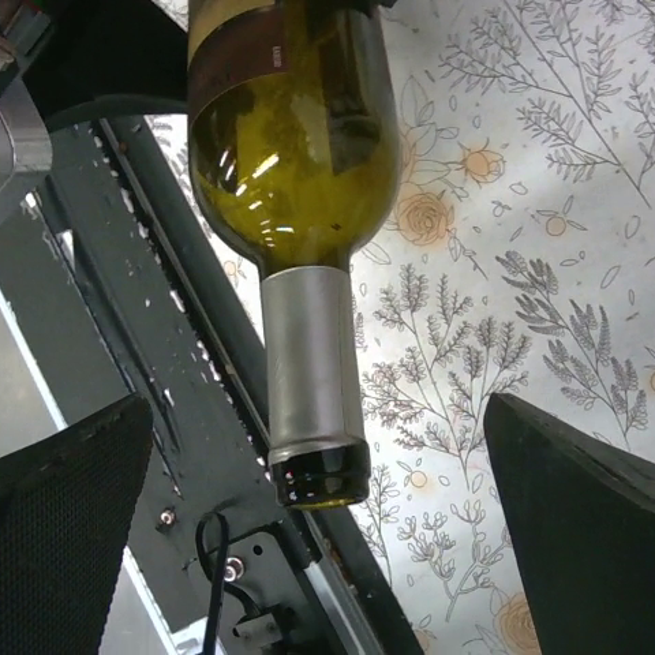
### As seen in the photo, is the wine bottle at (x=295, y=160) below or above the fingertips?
above

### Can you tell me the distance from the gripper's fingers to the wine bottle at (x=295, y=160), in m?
~0.076 metres

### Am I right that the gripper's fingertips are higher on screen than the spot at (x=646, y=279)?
no

